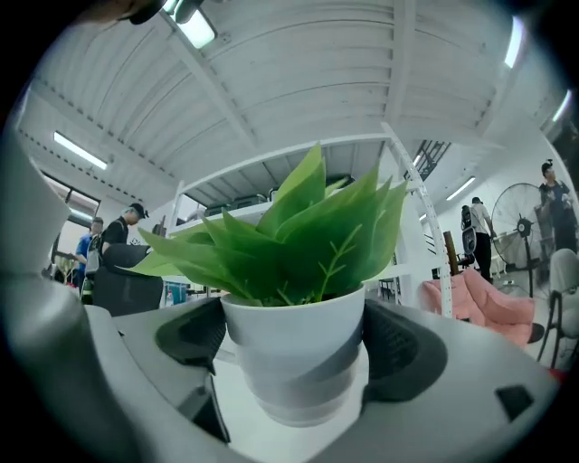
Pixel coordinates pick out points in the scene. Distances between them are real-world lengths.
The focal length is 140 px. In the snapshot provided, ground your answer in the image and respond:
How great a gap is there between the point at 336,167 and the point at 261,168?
62.9cm

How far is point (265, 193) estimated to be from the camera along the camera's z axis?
1.405m

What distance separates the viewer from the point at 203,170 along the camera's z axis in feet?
7.253

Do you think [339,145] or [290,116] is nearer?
[339,145]

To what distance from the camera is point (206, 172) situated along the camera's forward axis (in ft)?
7.435

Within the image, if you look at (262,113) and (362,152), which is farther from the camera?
(262,113)

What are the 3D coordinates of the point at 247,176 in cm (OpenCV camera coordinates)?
(-40.7, -49.9, 113.5)

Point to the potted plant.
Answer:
[294, 298]

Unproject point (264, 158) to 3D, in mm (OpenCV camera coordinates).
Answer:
(-212, -552, 935)

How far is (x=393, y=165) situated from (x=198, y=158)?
2.854 meters

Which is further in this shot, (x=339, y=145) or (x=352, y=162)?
(x=352, y=162)

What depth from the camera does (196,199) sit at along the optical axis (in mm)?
1361

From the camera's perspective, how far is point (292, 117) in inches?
59.19

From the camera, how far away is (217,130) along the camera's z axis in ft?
5.068

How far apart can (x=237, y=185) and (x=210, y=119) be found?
1.206 metres

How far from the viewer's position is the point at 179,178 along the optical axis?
7.455ft

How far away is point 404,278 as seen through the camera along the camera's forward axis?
2.991 ft

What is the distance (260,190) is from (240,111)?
1161 millimetres
